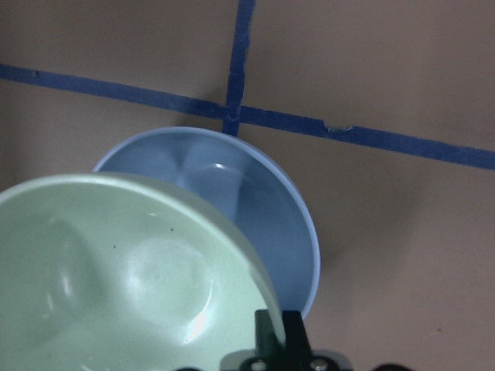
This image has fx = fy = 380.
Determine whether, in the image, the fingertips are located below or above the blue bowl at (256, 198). In the image, the fingertips are below the blue bowl at (256, 198).
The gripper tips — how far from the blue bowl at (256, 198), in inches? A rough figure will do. Something like 4 inches.
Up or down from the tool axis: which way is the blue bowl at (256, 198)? It's up in the gripper's frame.
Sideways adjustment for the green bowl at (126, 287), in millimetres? 73 millimetres left, approximately.
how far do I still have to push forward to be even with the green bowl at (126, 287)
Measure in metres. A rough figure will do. That'd be 0.03 metres.
